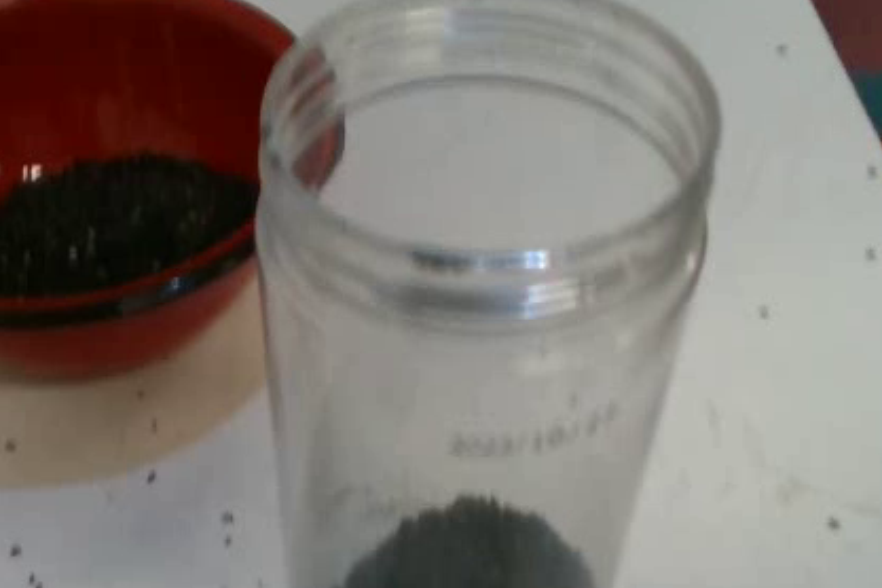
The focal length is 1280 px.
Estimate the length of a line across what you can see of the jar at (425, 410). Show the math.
Physical span ≈ 5.9 cm
Endpoints: (271, 393), (651, 435)
Span in pixels = sqrt((651 - 271)^2 + (435 - 393)^2) = 382 px
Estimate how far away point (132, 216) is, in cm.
37.4
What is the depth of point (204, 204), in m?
0.38
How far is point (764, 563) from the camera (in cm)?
33.6
